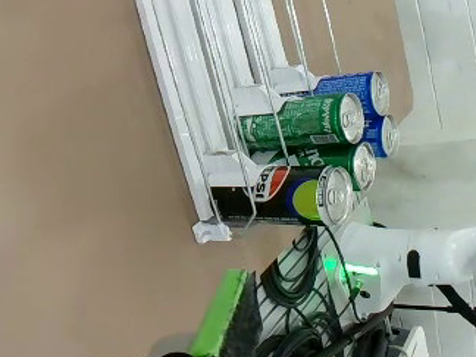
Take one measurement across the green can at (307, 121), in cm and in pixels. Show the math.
Physical span ≈ 13.1 cm
Edges: (241, 128), (363, 117)
Apparent span = √((363 - 241)² + (128 - 117)²) = 122 px
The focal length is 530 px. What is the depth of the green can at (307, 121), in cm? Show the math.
Distance = focal length · physical span / apparent span = 530 · 13.1 / 122 = 56.9 cm
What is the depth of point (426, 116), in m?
2.09
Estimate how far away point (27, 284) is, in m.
0.35
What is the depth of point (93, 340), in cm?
39.4
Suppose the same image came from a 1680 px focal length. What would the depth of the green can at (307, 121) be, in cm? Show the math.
Distance = focal length · physical span / apparent span = 1680 · 13.1 / 122 = 180.4 cm
